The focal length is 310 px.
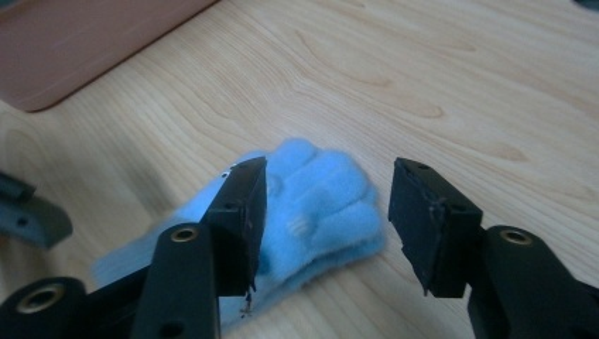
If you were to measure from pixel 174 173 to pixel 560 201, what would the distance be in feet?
0.72

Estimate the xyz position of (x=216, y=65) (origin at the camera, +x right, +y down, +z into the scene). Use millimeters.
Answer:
(-67, -84, 250)

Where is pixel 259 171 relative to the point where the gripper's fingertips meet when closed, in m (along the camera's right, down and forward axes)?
(-0.021, -0.006, -0.015)

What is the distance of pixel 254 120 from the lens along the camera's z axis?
213 millimetres

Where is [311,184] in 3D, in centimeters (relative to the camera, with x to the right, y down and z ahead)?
(0.7, 0.8, 16.1)

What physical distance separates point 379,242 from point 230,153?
10.9cm

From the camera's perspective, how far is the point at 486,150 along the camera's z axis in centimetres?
17.5

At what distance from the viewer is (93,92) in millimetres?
257

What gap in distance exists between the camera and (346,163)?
0.17m

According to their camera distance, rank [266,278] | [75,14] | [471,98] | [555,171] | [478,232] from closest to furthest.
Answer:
1. [478,232]
2. [266,278]
3. [555,171]
4. [471,98]
5. [75,14]

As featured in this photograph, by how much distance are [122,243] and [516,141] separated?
0.24 m

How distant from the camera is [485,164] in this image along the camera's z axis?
17.0cm

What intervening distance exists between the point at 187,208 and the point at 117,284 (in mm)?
93

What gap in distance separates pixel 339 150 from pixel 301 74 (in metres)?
0.07

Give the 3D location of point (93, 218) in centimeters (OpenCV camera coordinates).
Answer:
(-13.0, 3.1, 19.3)

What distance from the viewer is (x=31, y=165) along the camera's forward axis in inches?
8.85

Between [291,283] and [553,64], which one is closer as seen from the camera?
[291,283]

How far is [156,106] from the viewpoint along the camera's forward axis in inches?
9.31

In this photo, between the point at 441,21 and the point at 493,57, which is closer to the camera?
the point at 493,57

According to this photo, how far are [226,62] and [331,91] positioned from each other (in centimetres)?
9.4

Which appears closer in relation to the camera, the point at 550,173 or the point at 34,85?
the point at 550,173

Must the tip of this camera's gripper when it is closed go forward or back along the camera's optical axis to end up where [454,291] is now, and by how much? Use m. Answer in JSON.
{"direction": "back", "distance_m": 0.035}

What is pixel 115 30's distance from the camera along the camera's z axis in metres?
0.25

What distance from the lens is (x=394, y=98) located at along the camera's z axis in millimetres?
205

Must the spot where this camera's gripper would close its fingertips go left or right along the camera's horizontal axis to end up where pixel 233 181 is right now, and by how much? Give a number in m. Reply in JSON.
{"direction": "left", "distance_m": 0.028}

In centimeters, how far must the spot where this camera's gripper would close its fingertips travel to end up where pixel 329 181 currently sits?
4.9

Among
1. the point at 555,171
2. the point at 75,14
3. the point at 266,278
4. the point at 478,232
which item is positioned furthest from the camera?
the point at 75,14
